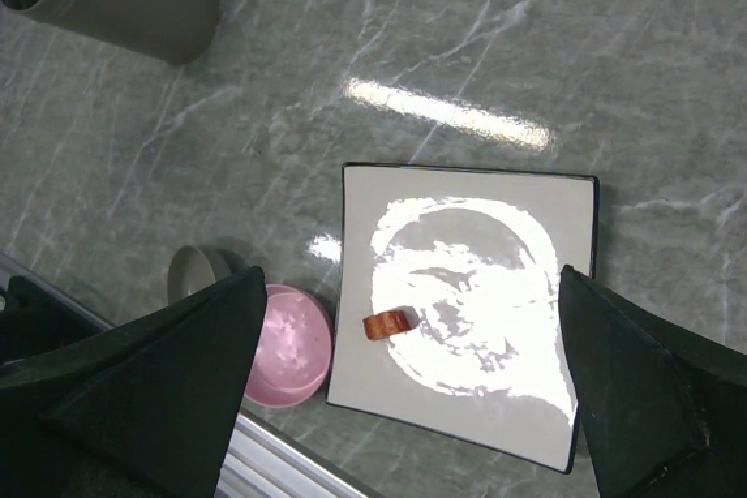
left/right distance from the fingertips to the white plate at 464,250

1.3 inches right or so.

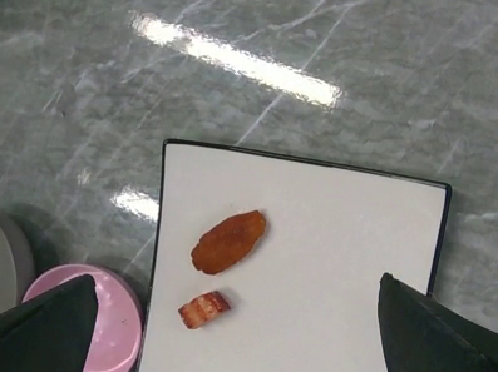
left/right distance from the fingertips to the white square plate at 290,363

1.4 inches right or so.

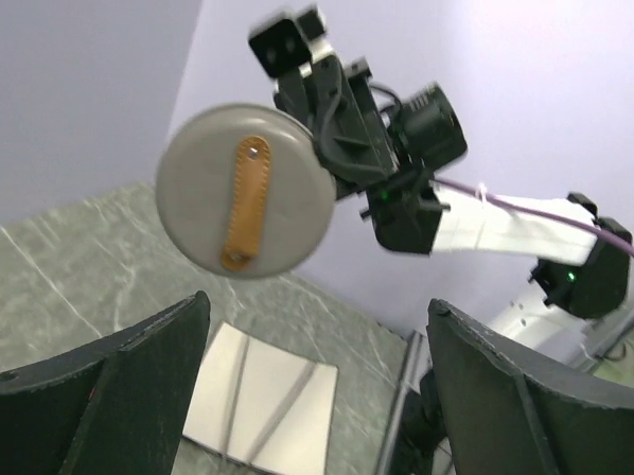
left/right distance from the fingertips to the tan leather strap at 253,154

1.6 inches left or so.

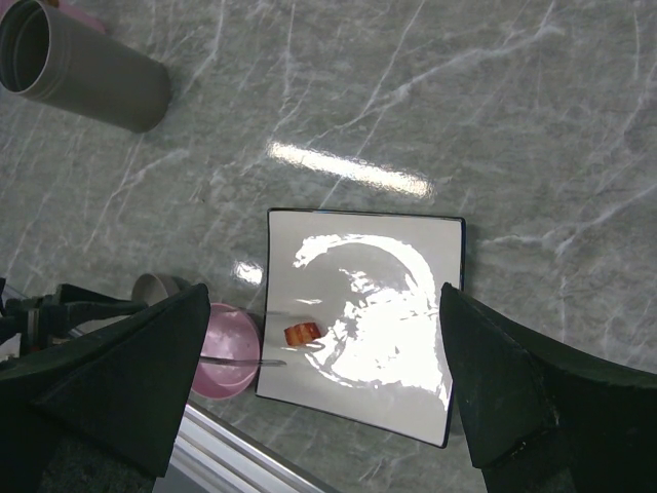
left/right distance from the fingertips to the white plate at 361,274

1.2 inches right or so.

